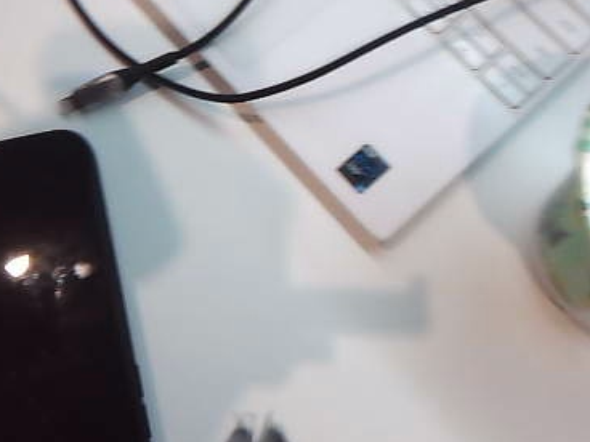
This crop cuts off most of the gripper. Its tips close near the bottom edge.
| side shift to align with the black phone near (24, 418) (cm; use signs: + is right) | -9.6 |
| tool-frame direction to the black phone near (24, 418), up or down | down |
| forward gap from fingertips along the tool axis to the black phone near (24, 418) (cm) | 10.4 |
